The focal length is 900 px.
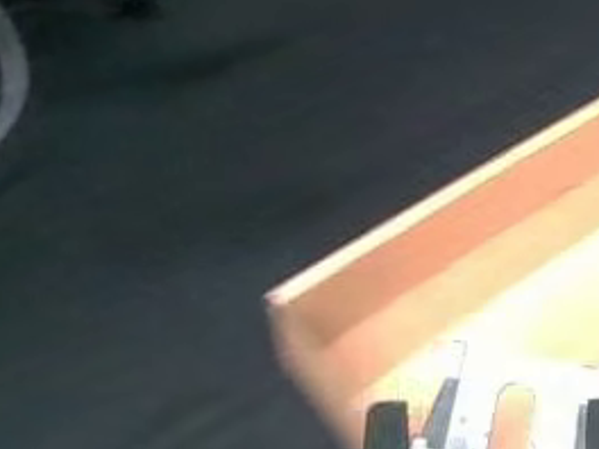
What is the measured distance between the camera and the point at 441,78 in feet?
1.281

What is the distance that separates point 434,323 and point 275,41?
160 mm

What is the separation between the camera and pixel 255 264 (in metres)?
0.339

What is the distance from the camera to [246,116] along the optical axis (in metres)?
0.382

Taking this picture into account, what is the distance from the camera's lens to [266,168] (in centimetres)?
36.6

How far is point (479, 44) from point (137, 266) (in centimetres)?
18.2

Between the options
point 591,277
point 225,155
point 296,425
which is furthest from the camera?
point 225,155

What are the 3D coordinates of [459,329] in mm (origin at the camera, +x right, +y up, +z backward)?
(56, -37, -315)

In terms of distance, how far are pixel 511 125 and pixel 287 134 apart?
0.312ft

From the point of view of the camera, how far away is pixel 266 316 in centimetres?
32.6

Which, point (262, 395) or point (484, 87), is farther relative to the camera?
point (484, 87)

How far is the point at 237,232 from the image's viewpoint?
34.8 centimetres

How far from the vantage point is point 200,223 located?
0.352 meters

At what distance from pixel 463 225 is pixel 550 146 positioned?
0.141 feet

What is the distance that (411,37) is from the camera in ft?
1.335

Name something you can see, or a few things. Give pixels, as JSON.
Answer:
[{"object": "angle iron", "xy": [500, 436]}]

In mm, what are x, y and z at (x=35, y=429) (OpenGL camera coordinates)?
(-83, -65, -309)

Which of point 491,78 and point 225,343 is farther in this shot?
point 491,78
